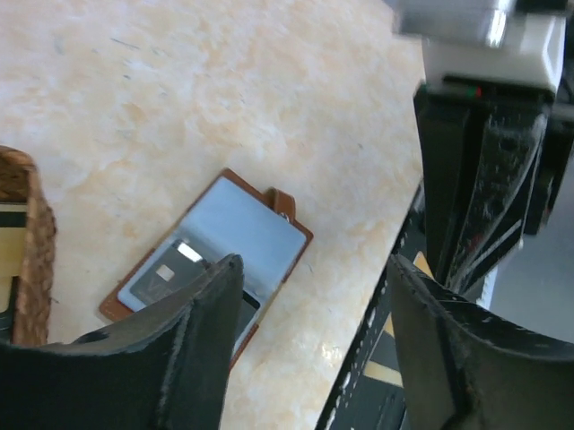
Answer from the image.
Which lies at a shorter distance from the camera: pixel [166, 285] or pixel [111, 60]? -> Pixel [166, 285].
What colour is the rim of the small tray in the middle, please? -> Brown
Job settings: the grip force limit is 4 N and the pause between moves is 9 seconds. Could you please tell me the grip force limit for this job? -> The grip force limit is 4 N.
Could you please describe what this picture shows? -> A gripper with dark fingers is held over a pale speckled surface, where a small brown-rimmed tray holds a dark flat item and part of a brown container shows at the left edge.
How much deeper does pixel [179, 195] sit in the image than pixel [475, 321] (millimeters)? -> 255 mm.
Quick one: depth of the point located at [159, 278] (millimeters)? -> 294 mm.
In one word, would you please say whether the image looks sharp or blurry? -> Blurry
